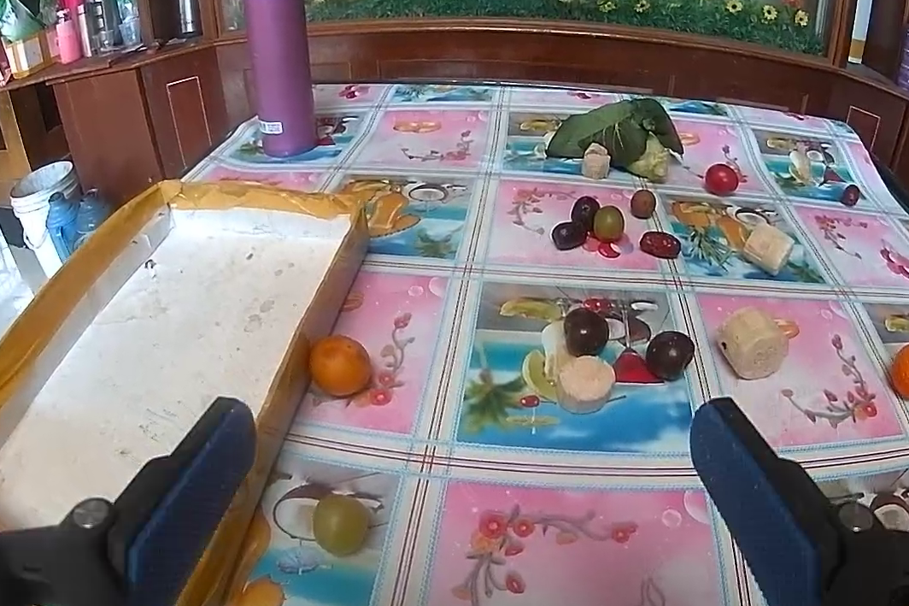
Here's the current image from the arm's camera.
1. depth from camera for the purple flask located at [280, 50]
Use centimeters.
~46.9 centimeters
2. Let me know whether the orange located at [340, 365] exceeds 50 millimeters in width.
No
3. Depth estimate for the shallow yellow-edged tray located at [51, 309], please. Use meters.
~0.260 meters
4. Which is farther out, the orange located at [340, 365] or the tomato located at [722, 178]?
The tomato
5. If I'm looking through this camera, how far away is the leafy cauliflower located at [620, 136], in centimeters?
~47.3 centimeters
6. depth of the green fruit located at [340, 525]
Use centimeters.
~18.6 centimeters
